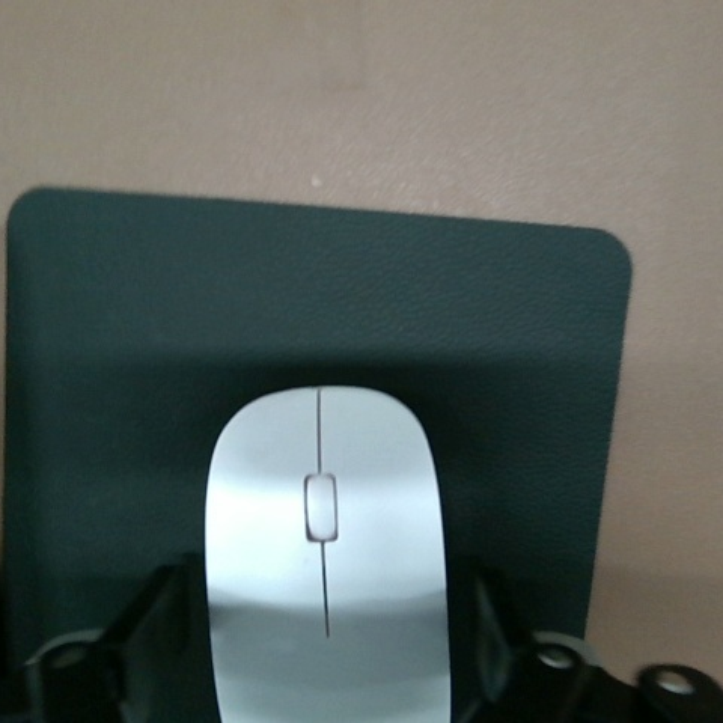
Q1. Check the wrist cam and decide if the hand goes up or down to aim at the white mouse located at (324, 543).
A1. up

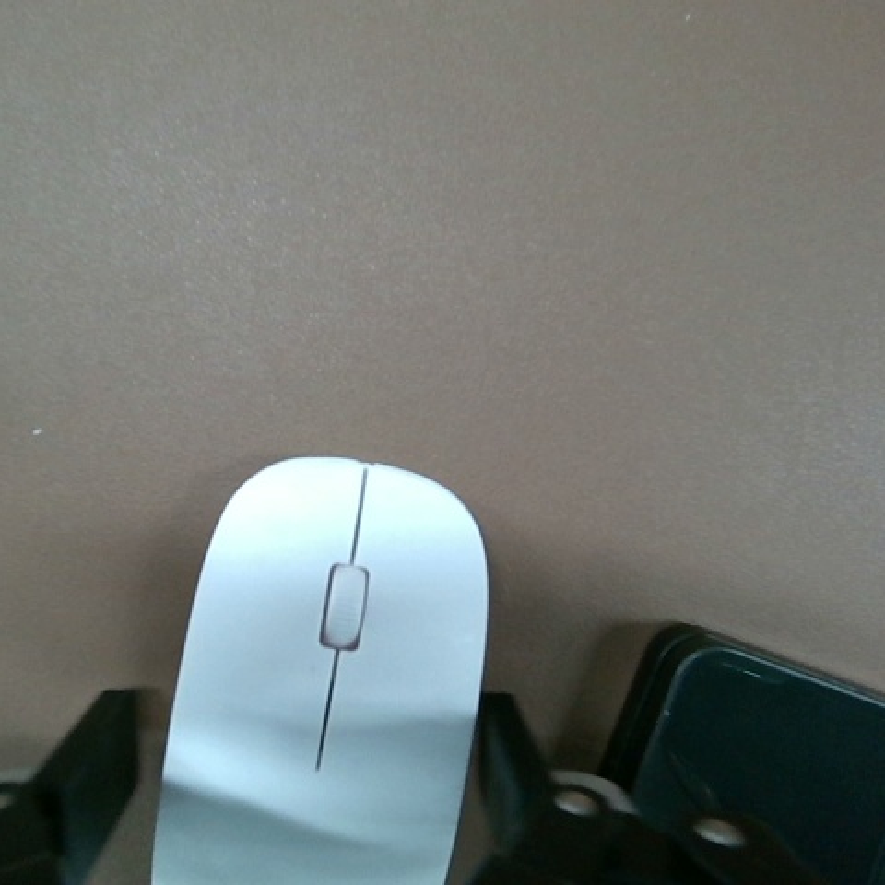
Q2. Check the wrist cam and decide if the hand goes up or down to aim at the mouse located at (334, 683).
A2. up

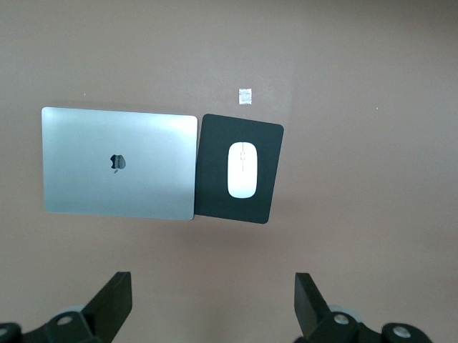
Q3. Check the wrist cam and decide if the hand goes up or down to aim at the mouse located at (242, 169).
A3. up

